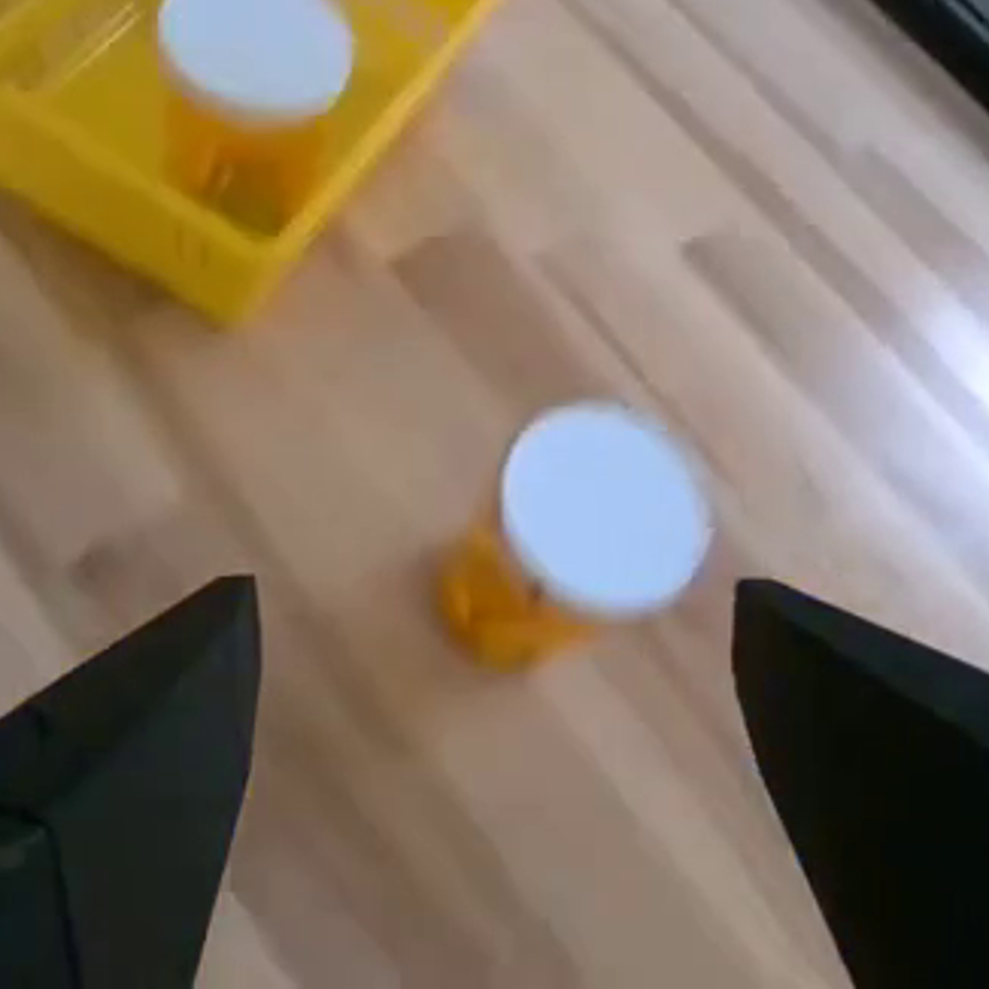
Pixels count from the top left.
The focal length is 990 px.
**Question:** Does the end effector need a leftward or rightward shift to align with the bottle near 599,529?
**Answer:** right

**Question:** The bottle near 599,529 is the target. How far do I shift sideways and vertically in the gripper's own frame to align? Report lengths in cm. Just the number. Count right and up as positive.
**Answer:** [2.4, -2.6]

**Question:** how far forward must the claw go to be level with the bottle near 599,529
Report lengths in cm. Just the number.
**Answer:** 7.8

